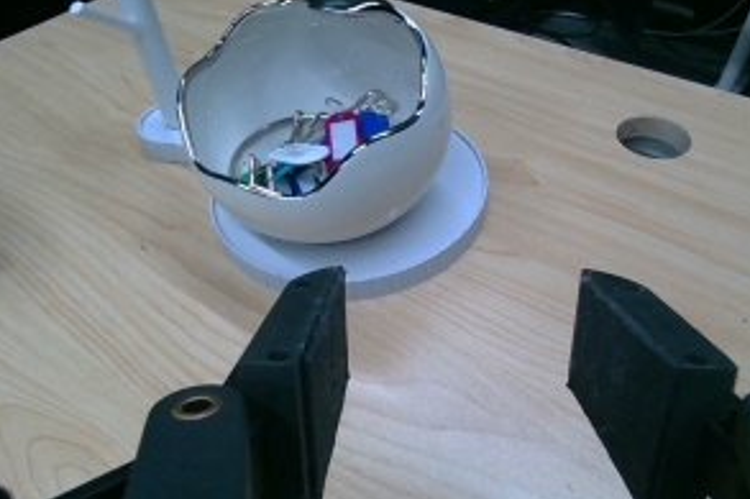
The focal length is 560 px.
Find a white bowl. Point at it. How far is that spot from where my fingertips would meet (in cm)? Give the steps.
Where the fingertips would meet: pixel (460, 326), depth ≈ 11.2 cm
White bowl: pixel (321, 44), depth ≈ 32.0 cm
Forward = object depth − fingertip depth = 32.0 − 11.2 = 20.8 cm
Right of the fingertips ≈ -6.4 cm
Down from the fingertips ≈ -15.0 cm
Total distance = √(forward² + right² + down²) = √(20.8² + (-6.4)² + (-15.0)²) = 26.4 cm
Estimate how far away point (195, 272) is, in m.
0.315
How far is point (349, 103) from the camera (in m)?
0.339
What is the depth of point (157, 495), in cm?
5.5
